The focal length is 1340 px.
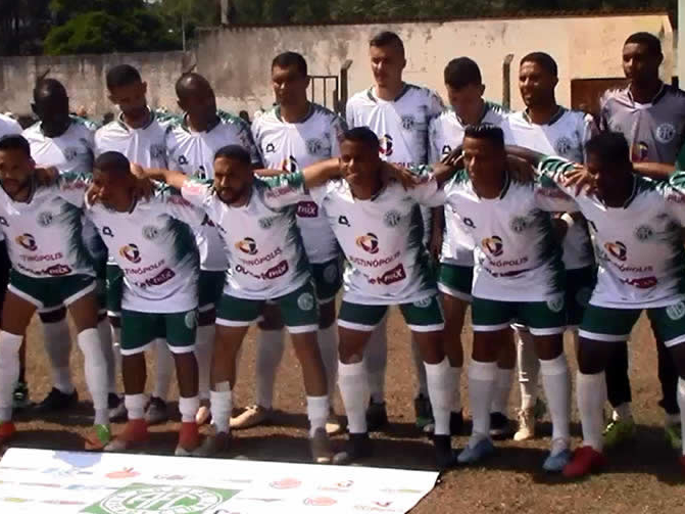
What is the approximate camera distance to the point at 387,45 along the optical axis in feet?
25.4

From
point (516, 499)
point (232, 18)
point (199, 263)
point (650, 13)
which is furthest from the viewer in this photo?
point (232, 18)

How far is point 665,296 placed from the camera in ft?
22.0

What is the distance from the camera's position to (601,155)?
21.2 feet

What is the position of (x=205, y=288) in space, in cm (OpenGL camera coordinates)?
(-82, -19, -804)

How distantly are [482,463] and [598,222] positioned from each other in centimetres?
148

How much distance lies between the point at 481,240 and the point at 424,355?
704mm

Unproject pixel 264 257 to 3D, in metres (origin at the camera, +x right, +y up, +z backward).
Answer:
(-0.43, 0.00, -7.38)

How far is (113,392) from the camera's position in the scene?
8.71 m

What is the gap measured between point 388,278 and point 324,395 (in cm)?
77

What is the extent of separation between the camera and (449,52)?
31049 millimetres

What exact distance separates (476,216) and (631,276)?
862mm

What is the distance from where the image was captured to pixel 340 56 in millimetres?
32304

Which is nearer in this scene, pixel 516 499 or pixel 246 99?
pixel 516 499

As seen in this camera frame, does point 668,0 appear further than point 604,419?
Yes

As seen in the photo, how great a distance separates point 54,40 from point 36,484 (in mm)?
49852

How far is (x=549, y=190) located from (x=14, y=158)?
3.06 metres

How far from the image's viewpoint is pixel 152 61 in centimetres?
3438

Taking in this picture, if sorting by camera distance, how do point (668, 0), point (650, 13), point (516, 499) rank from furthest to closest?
point (668, 0), point (650, 13), point (516, 499)

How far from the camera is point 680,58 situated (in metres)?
26.2

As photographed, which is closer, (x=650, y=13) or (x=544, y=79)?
(x=544, y=79)

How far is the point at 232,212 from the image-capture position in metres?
7.31

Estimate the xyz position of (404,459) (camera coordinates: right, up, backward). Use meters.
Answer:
(0.34, -1.11, -7.37)
